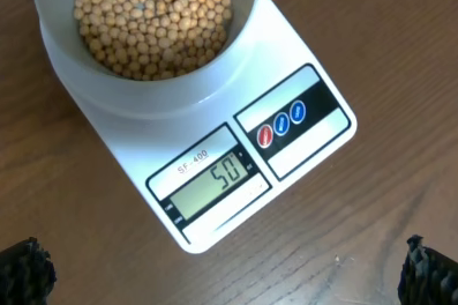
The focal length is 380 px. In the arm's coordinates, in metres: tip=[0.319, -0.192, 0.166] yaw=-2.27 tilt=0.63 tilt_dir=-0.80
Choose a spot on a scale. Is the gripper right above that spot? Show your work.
Scale: pixel (217, 134)
Where the gripper would land: (209, 226)
Offset right in the picture ≈ 0.004 m
Offset up in the picture ≈ 0.061 m
Picture right, in the arm's axes = (cos(yaw), sin(yaw)) = (cos(-2.27), sin(-2.27)) = (-0.644, -0.765)
Picture up, in the arm's axes = (-sin(yaw), cos(yaw)) = (0.765, -0.644)
Move = offset right × picture right + offset up × picture up = 0.004 × (-0.644, -0.765) + 0.061 × (0.765, -0.644) = (0.044, -0.042) m
New position = tip + move = (0.319, -0.192) + (0.044, -0.042) = (0.363, -0.234) m
Length of the move = √(0.044² + (-0.042)²) = 0.061 m
Lined up (within 0.02 m)? 0.061 ≥ 0.02, so no
